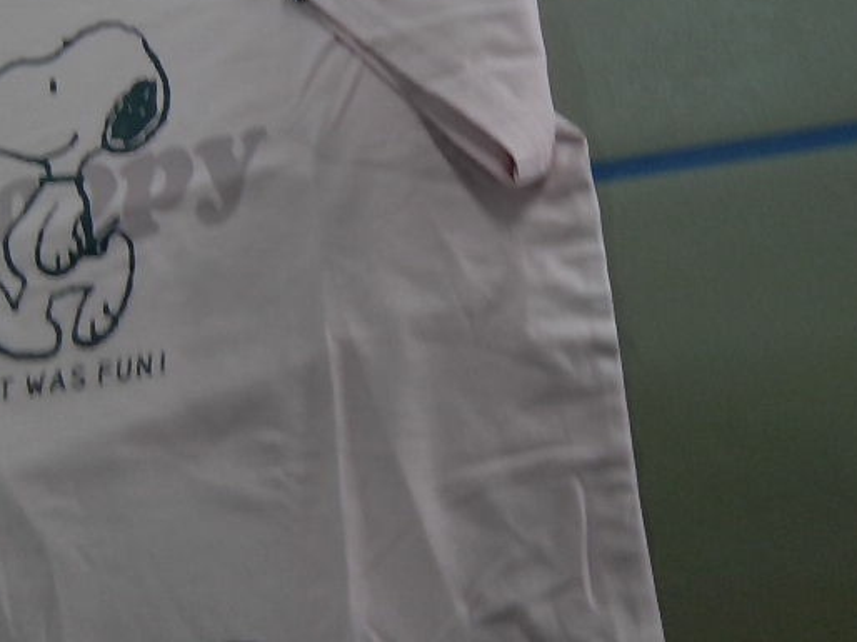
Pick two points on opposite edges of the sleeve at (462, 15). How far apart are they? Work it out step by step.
Real size ~ 9.3 cm
Edges: (338, 33), (536, 5)
Size in pixels = sqrt((536 - 338)**2 + (33 - 5)**2) = 200 px
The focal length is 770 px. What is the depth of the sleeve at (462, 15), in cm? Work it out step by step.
Depth = focal length * real size / size in pixels = 770 * 9.3 / 200 = 35.8 cm
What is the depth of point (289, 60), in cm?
36.7
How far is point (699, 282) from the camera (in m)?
0.295
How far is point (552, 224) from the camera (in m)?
0.314
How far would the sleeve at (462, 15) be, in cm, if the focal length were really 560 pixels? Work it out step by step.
Depth = focal length * real size / size in pixels = 560 * 9.3 / 200 = 26.0 cm
